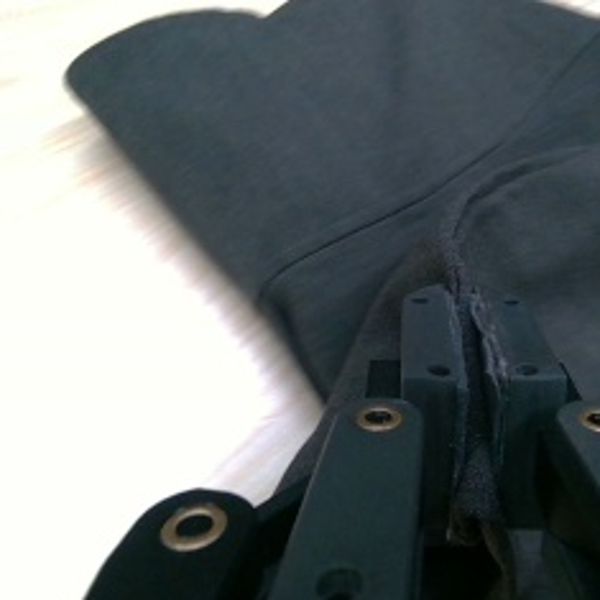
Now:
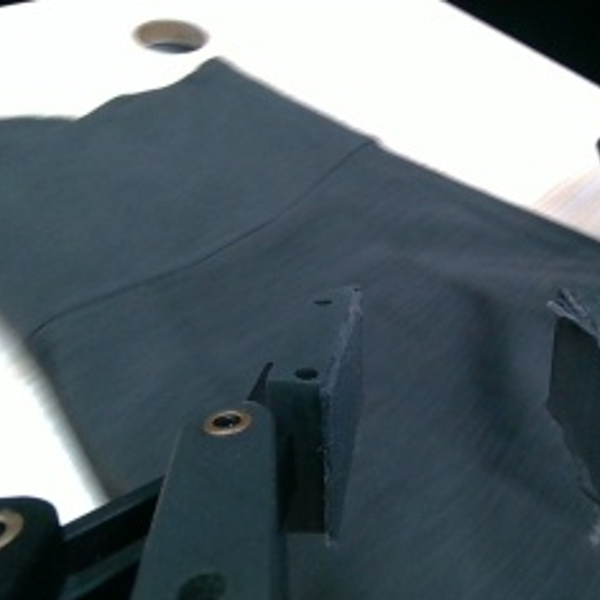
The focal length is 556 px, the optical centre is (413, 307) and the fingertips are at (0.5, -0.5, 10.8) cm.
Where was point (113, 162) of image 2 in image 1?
[314, 64]
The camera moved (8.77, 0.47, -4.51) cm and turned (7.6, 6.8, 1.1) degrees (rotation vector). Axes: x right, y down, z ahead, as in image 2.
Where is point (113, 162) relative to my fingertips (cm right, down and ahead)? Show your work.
Same point in image 1: (314, 64)
Lens distortion: small
With the camera's turn undone = (314, 64) rotated by (-7.6, -6.8, -1.1) degrees = (247, 145)
Shift in x = 247 − 113 = 134 px
Pixels from centre = 247 − 413 = -166 px
Depth = (focal length × move right − pixels from centre × move ahead) / shift = (556 × 8.77 − (-166) × (-4.51)) / 134 = (4876.12 − 748.66) / 134 = 4127.46 / 134 = 30.8 cm
Right of the camera ≈ -16.8 cm
Down from the camera ≈ -8.1 cm
From the fingertips = (right, down, depth) − fingertips = (-16.8, -8.1, 30.8) − (0.5, -0.5, 10.8) = (-17.3, -7.6, 20.0) cm
If I closed now, would that point be between the fingertips? no
